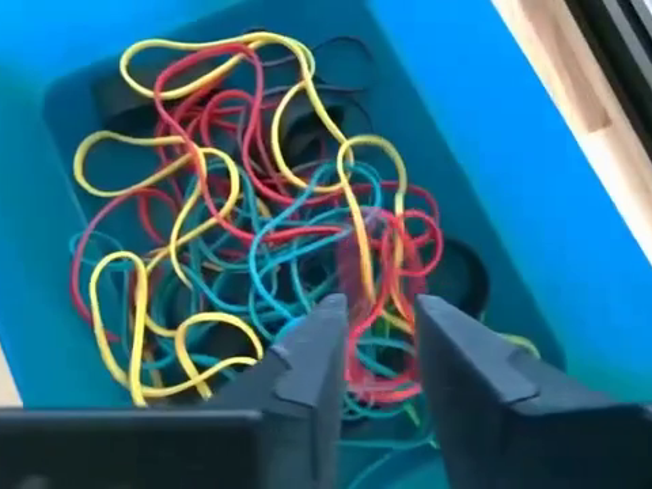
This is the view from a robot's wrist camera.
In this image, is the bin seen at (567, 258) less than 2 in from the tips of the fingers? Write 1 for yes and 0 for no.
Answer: 0
